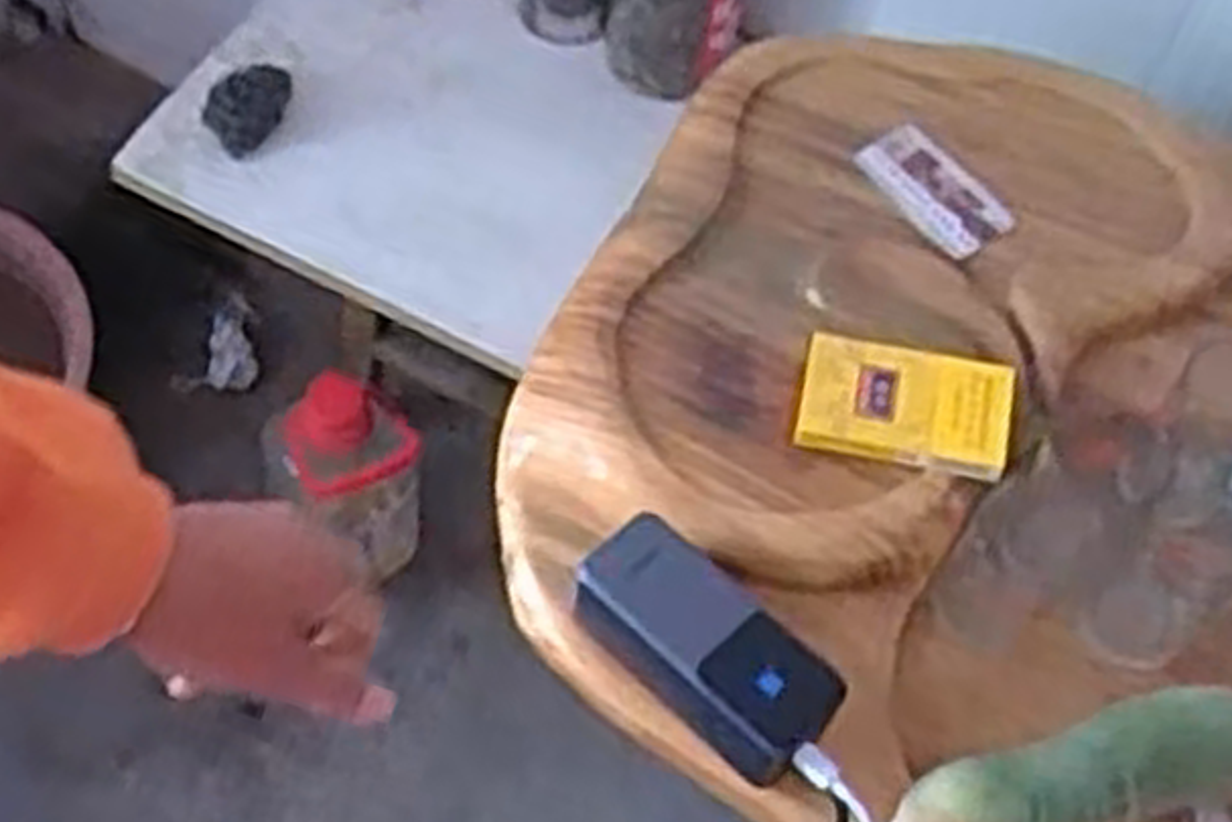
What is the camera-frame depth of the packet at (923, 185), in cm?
93.4
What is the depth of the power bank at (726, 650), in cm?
77.2
